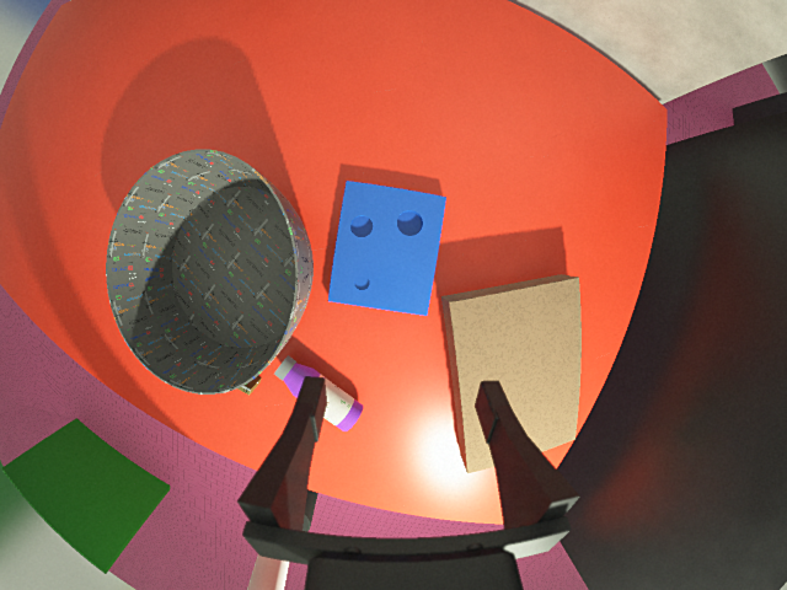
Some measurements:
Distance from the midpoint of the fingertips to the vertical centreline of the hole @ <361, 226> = 4.0 inches
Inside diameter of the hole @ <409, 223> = 1.2 inches
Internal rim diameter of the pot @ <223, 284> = 9.0 inches
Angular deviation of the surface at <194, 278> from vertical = 90°
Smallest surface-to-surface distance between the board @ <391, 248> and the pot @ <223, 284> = 0.8 inches
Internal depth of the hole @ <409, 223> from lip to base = 0.5 inches
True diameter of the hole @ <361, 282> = 0.7 inches
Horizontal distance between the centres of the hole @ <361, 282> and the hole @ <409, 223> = 3.4 inches
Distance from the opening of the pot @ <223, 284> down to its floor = 4.5 inches
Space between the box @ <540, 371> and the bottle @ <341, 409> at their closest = 4.7 inches
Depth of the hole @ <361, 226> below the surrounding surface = 0.4 inches
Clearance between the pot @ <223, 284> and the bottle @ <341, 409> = 0.8 inches
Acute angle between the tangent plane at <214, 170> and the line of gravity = 6°
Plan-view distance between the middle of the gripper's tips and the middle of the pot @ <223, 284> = 7.9 inches
